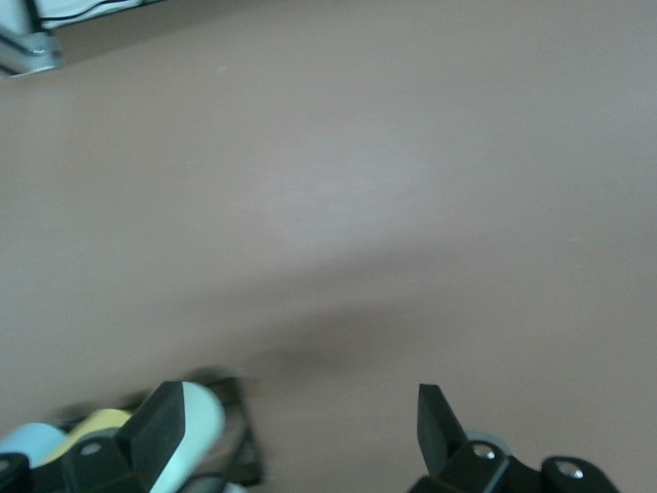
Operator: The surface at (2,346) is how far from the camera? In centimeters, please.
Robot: 47.6 cm
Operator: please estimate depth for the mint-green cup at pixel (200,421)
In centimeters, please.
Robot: 37.1 cm
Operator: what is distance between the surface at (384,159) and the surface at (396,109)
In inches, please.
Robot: 2.3 in
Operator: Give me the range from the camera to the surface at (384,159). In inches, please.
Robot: 17.9 in
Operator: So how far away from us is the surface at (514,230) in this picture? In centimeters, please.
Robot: 45.8 cm
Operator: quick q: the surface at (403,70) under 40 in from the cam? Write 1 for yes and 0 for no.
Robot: 1
